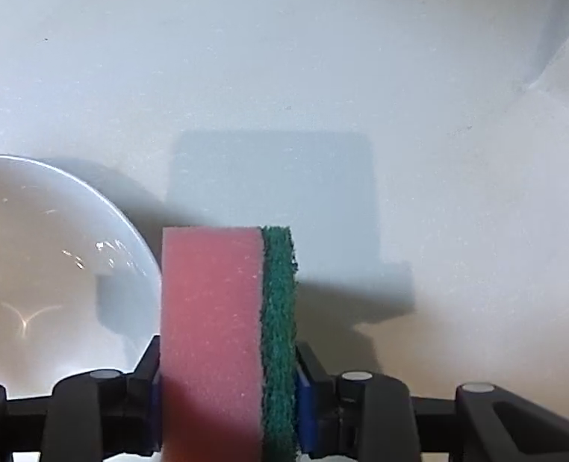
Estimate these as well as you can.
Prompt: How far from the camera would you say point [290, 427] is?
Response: 11.4 centimeters.

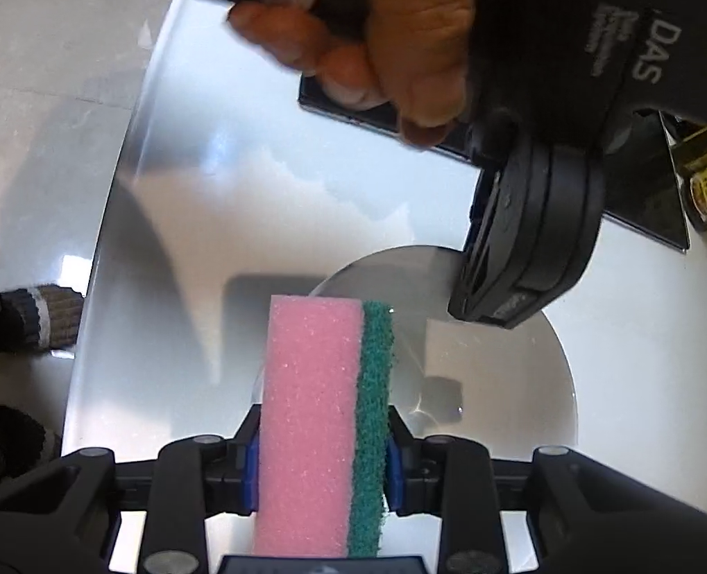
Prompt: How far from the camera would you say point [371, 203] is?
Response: 31.5 centimeters.

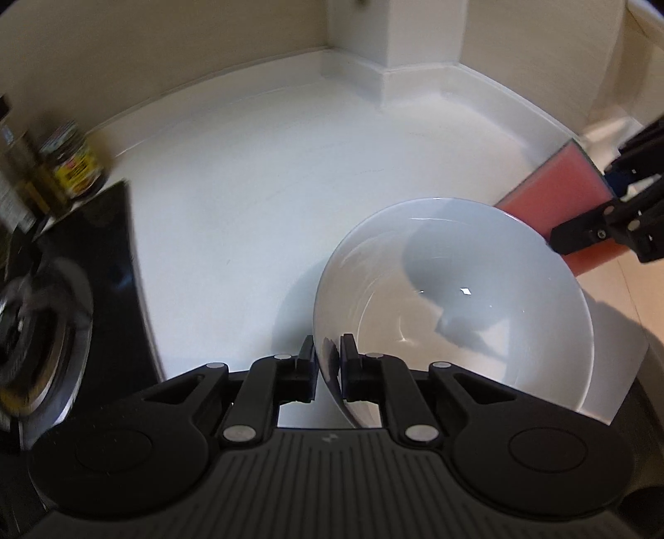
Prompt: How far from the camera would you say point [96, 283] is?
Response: 23.4 centimeters.

